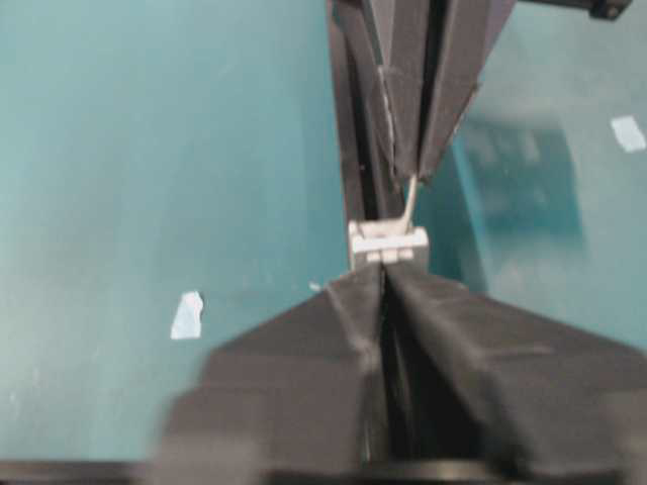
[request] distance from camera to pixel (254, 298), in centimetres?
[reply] 23.4 centimetres
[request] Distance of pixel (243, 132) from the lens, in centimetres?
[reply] 28.7 centimetres
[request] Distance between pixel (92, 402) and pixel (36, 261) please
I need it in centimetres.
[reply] 6.9 centimetres
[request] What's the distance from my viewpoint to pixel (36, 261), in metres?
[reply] 0.254 metres
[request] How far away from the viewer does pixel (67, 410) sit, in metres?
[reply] 0.215 metres
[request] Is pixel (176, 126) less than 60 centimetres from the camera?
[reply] yes
